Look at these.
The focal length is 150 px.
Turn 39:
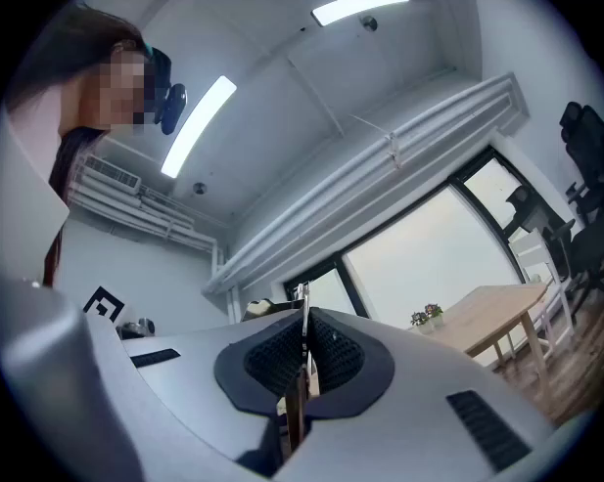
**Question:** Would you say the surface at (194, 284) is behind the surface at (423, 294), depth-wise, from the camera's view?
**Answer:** Yes.

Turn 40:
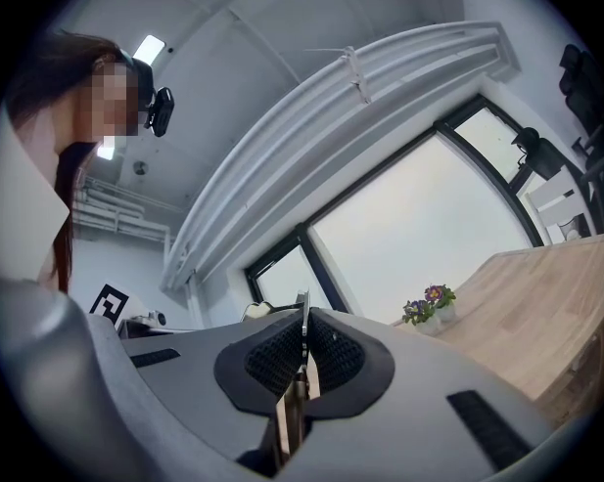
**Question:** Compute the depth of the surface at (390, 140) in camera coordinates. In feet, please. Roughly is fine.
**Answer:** The surface at (390, 140) has a depth from the camera of 3 ft.

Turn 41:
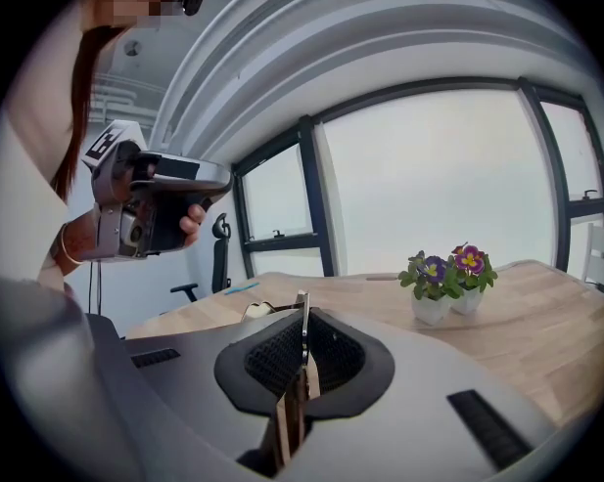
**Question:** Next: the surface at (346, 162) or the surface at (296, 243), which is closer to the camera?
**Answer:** Measured from the camera, the closer of the surface at (346, 162) and the surface at (296, 243) is the surface at (346, 162).

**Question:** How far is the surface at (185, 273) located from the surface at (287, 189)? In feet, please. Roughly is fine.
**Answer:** Taking depth into account, the surface at (185, 273) and the surface at (287, 189) are 5 ft apart.

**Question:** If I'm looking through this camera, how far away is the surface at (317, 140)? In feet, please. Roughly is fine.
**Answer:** In this image, the depth of the surface at (317, 140) is roughly 3 ft.

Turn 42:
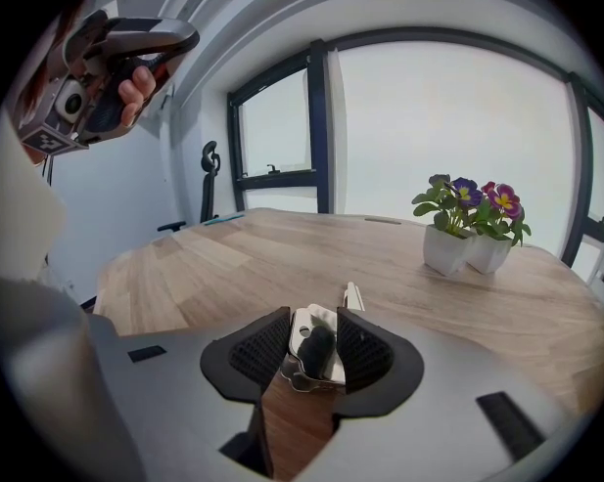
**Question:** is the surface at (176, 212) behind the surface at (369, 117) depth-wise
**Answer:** Yes.

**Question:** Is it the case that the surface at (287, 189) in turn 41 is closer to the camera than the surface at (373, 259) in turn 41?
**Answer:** No.

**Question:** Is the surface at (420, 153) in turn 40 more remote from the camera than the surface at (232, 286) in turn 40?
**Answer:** No.

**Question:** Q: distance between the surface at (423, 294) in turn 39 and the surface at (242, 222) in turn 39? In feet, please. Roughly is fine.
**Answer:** The vector from the surface at (423, 294) in turn 39 to the surface at (242, 222) in turn 39 has a length of 10 ft.

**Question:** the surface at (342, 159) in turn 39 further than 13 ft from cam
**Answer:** No.

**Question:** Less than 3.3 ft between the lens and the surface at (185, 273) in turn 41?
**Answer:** No.

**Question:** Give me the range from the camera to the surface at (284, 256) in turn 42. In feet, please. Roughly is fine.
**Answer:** The depth of the surface at (284, 256) in turn 42 is 1 ft.

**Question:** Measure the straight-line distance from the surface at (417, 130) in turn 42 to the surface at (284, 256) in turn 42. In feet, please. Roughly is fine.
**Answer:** Measured point to point, the surface at (417, 130) in turn 42 and the surface at (284, 256) in turn 42 are 3 ft apart.

